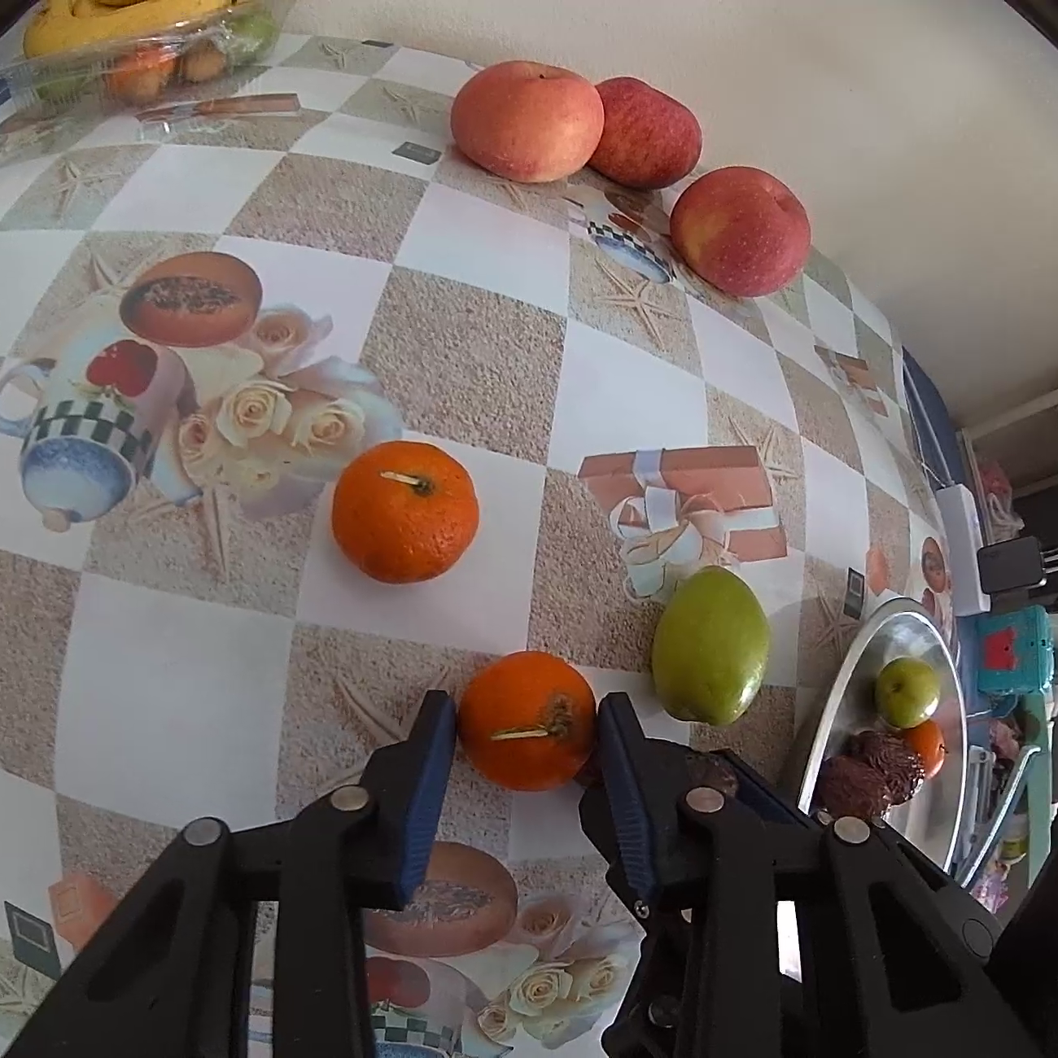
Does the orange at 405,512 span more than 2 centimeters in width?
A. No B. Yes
B
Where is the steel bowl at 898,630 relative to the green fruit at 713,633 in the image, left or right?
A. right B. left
A
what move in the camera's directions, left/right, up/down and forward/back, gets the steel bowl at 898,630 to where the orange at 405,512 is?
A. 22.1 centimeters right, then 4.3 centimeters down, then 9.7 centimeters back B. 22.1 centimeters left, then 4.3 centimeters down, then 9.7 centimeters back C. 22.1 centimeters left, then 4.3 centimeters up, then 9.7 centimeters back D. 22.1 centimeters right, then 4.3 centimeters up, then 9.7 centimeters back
C
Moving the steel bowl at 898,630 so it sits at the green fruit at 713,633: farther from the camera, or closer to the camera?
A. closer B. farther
A
